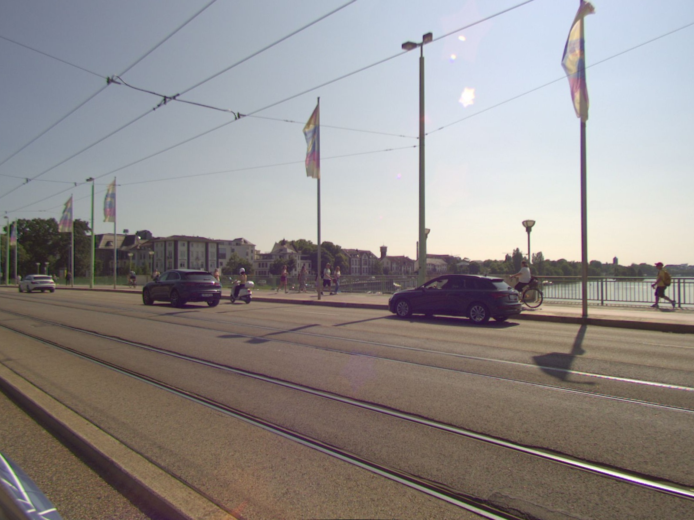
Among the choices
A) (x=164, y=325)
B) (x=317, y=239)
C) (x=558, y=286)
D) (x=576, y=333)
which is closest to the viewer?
(x=576, y=333)

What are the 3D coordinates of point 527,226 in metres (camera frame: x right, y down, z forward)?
(7.98, -1.43, 18.93)

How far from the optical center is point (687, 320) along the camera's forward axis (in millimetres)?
11735

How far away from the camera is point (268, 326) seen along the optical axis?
11026 millimetres

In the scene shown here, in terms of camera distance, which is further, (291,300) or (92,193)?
(92,193)

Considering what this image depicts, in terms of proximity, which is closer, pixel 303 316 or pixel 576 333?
pixel 576 333

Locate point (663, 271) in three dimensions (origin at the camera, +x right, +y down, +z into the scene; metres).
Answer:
(11.20, 0.41, 15.09)

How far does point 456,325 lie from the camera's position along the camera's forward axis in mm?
12218

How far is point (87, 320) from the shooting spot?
1274 cm

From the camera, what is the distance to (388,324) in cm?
1215

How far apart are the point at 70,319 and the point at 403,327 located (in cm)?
989

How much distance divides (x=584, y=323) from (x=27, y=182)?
70.3 ft

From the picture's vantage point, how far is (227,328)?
10.7 m

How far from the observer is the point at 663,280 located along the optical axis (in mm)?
15071

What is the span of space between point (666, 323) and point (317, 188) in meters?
15.1

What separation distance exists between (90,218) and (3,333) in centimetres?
3799

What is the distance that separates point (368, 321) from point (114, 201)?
34.8 meters

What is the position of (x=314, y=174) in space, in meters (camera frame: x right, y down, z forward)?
(-1.56, -4.09, 21.26)

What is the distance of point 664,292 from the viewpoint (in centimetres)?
1526

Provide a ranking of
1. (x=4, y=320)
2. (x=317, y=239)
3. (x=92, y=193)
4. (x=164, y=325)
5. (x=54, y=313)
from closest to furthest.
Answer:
(x=164, y=325) < (x=4, y=320) < (x=54, y=313) < (x=317, y=239) < (x=92, y=193)

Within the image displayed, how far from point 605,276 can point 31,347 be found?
18334 millimetres

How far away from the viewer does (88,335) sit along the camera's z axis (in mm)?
9644

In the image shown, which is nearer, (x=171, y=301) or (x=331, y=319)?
(x=331, y=319)
